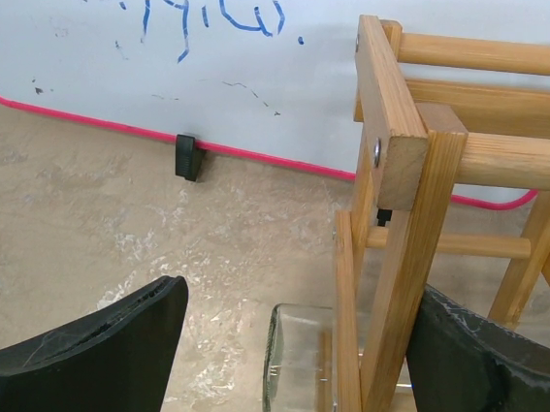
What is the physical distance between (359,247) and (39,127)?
0.285 meters

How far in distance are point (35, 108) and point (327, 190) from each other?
0.232 meters

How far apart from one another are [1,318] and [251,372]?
0.192 meters

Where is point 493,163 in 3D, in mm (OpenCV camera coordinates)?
(49, -10, 90)

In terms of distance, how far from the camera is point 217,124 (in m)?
0.301

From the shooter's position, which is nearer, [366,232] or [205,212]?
[366,232]

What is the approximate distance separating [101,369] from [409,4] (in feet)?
0.739

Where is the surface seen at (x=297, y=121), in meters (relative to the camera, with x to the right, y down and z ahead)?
(0.016, -0.057, 0.284)

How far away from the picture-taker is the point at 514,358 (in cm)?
7.1

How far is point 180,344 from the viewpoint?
31.4 centimetres

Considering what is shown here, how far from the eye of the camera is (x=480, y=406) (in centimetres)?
7.4

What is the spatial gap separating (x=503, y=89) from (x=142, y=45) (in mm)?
220

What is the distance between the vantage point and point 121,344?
100 millimetres

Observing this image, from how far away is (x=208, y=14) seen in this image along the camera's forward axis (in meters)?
0.256

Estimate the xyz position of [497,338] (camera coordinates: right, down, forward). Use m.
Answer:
(0.047, 0.028, 0.083)

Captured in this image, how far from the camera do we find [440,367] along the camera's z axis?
0.097m

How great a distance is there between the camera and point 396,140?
0.087 meters

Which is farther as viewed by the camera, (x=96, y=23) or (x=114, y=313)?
(x=96, y=23)

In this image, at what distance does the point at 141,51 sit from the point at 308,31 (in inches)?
4.46

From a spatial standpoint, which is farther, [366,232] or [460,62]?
[366,232]

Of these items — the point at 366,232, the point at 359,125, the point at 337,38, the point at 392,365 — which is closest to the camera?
the point at 392,365

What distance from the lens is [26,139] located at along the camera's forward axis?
0.355 m

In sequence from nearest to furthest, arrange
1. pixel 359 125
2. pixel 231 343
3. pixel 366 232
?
1. pixel 366 232
2. pixel 359 125
3. pixel 231 343
